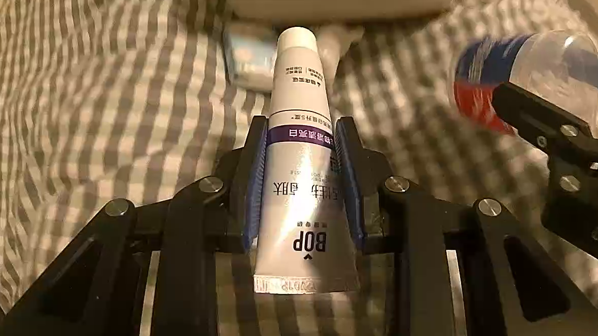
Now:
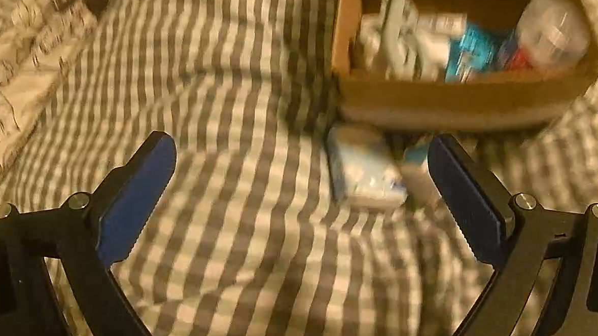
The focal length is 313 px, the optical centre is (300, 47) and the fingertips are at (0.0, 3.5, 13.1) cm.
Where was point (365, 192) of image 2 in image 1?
[255, 70]
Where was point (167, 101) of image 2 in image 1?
[84, 25]
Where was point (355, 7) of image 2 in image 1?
out of view
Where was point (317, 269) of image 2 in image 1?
[217, 139]
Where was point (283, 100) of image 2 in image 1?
[183, 6]
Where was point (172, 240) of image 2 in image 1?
[91, 126]
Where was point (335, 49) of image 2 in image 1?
out of view
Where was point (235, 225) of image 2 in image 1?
[142, 104]
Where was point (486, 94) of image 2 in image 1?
out of view
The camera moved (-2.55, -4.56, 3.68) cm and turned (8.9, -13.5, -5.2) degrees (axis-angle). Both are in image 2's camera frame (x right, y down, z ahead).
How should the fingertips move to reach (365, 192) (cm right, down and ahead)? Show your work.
Same point in image 1: (255, 70)
Lens distortion: too large to triangulate
Depth ≈ 19.3 cm
Right of the camera ≈ 4.4 cm
Down from the camera ≈ 9.9 cm
Offset = (right, down, depth) - fingertips = (4.4, 9.9, 19.3) - (0.0, 3.5, 13.1) = (4.4, 6.4, 6.2) cm
Between the fingers? no
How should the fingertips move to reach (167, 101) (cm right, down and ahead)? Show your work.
Same point in image 1: (84, 25)
Lens distortion: too large to triangulate
Depth ≈ 27.4 cm
Right of the camera ≈ -12.6 cm
Down from the camera ≈ 5.1 cm
Offset = (right, down, depth) - fingertips = (-12.6, 5.1, 27.4) - (0.0, 3.5, 13.1) = (-12.6, 1.6, 14.3) cm
Between the fingers? no
